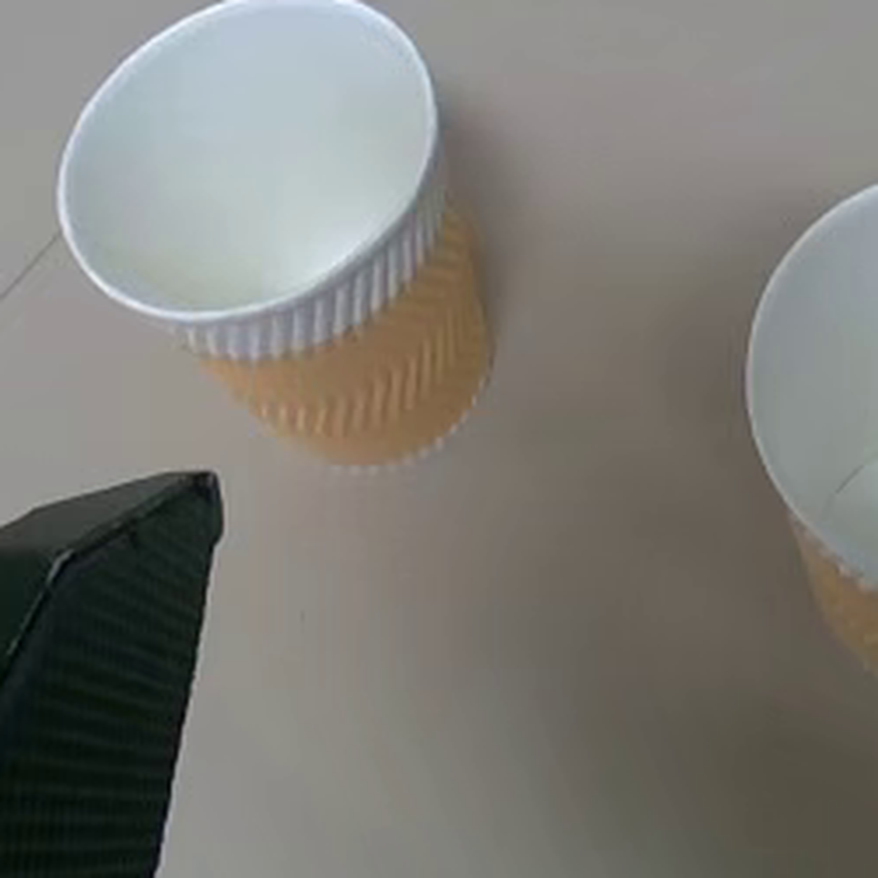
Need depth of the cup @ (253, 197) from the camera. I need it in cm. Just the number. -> 29.3
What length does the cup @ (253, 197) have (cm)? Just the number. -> 9.8
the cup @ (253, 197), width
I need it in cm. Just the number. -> 6.7
